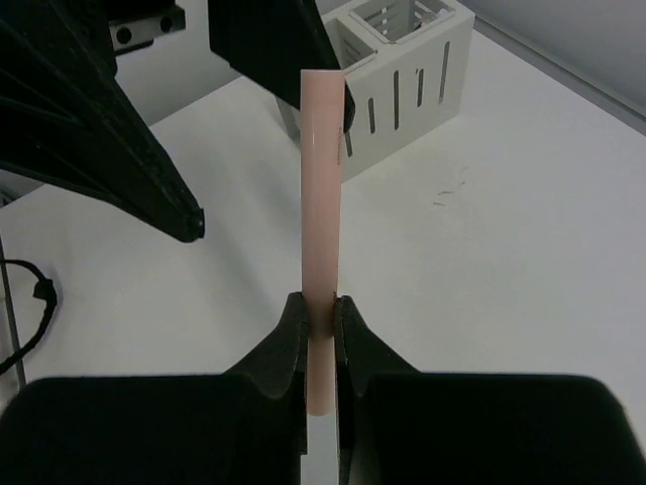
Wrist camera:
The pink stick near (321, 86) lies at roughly 0.109 metres from the camera.
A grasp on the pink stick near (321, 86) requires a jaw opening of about 0.012 metres.
